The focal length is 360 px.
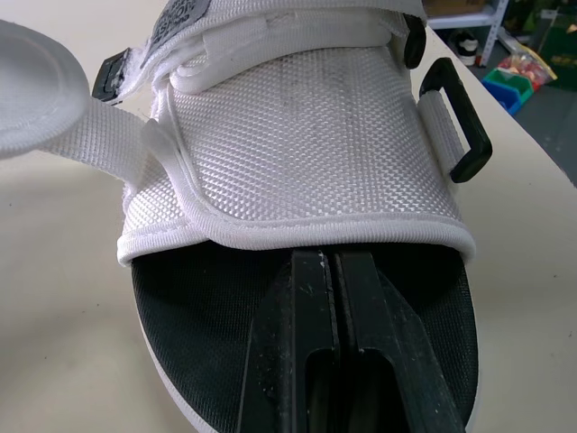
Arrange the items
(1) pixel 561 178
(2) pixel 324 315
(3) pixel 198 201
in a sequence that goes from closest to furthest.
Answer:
(2) pixel 324 315 < (3) pixel 198 201 < (1) pixel 561 178

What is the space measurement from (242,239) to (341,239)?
0.94 inches

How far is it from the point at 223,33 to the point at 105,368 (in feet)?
0.326

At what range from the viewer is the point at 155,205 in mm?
104

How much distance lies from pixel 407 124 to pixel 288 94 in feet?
0.117

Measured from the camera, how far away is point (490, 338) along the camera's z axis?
0.316 feet

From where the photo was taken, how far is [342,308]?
65 millimetres

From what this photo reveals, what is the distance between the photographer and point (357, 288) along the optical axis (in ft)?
0.221

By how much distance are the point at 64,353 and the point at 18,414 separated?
0.67 inches

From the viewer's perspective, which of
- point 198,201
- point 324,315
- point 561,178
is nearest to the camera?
point 324,315

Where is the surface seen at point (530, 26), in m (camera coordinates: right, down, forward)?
(0.799, -0.642, 1.162)

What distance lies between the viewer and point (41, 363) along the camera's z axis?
0.103 metres

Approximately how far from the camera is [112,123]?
10.0cm

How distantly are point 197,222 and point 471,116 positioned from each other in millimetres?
80

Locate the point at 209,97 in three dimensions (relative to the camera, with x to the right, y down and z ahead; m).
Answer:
(-0.024, -0.037, 0.107)

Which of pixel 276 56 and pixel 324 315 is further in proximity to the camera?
pixel 276 56

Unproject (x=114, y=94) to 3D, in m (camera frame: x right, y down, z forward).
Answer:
(-0.064, -0.046, 0.129)

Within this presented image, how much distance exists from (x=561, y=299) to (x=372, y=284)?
75mm

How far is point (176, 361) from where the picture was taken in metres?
0.093

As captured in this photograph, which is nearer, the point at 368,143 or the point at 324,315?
the point at 324,315

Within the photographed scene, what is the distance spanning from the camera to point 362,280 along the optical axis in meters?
0.070

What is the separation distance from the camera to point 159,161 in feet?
0.351
